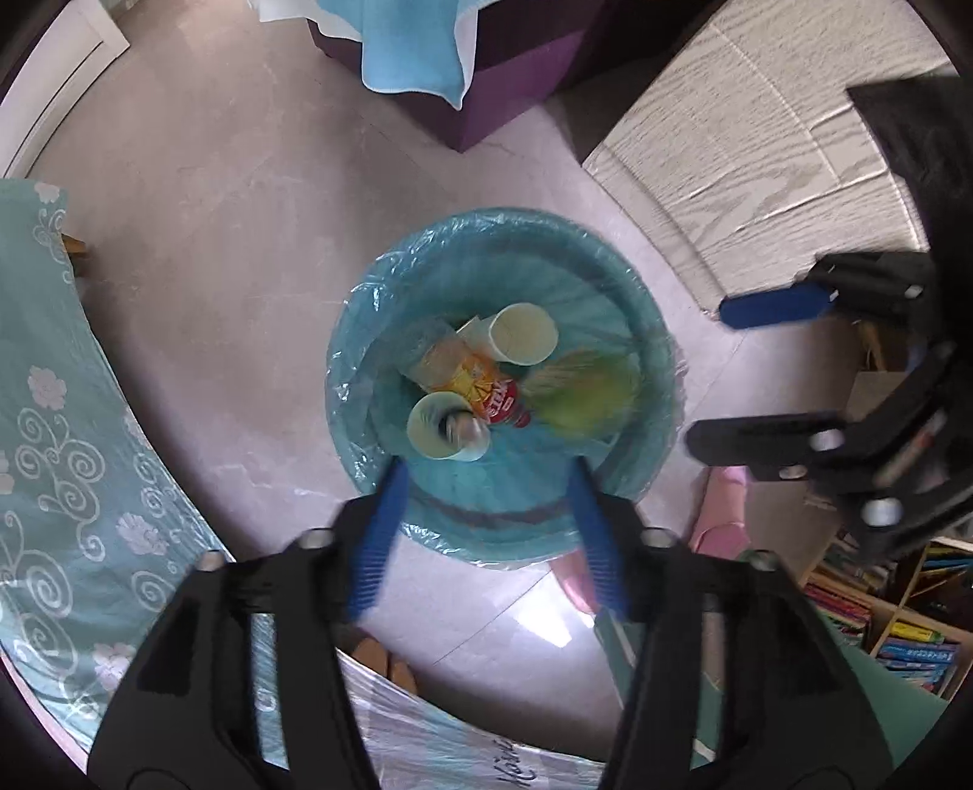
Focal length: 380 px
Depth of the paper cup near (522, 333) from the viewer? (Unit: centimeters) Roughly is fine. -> The paper cup near (522, 333) lies at roughly 39 centimeters from the camera.
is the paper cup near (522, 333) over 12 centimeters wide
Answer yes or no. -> No.
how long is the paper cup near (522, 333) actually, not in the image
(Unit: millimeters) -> The actual length of the paper cup near (522, 333) is close to 86 millimeters.
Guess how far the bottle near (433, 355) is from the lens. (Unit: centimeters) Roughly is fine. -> The bottle near (433, 355) is at a depth of 37 centimeters.
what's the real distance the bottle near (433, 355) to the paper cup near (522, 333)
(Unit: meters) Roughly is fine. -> The vector from the bottle near (433, 355) to the paper cup near (522, 333) has a length of 0.09 meters.
